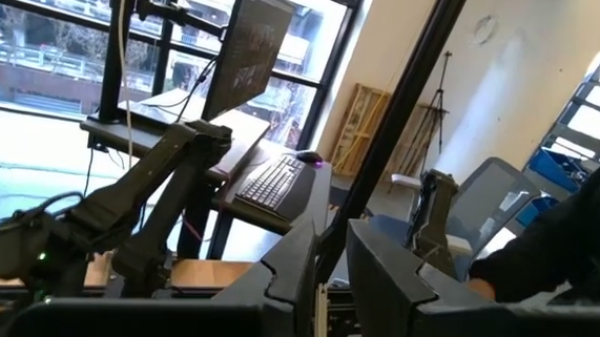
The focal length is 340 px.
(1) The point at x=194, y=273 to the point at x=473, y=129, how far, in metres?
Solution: 3.44 metres
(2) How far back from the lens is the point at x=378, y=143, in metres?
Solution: 0.62 metres
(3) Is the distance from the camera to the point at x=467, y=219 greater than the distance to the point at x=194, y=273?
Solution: Yes
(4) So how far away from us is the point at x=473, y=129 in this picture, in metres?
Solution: 3.50 metres
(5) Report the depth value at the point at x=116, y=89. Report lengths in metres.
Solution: 0.98 metres
